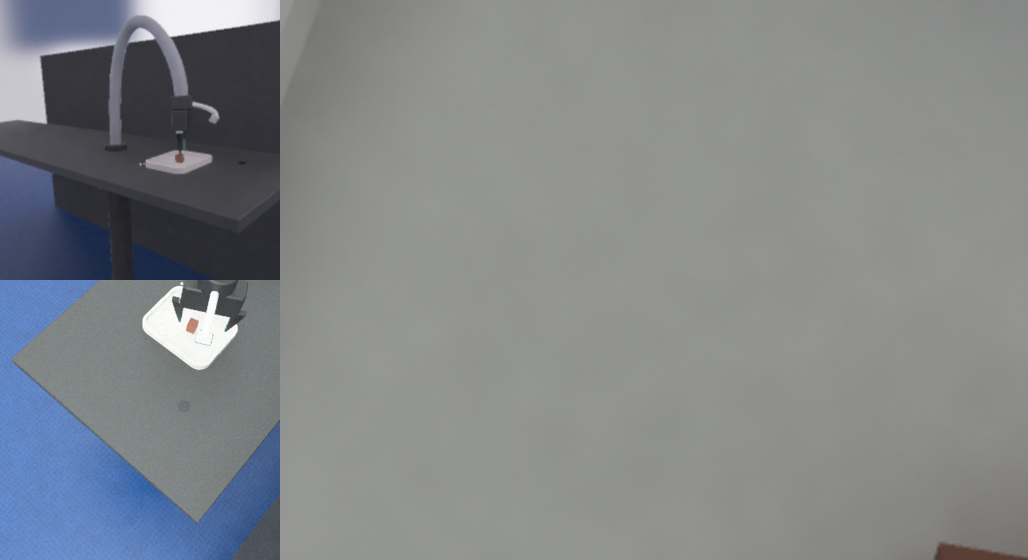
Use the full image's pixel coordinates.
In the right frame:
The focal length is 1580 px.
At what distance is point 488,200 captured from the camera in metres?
0.130

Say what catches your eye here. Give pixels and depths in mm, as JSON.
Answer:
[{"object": "tray", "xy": [808, 304], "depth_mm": 133}]

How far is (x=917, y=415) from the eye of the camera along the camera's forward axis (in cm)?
13.7

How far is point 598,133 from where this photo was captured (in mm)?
127

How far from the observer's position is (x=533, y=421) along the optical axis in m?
0.139

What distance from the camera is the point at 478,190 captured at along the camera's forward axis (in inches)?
5.12

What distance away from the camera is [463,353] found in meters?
0.136

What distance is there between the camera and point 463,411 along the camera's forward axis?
5.47 inches
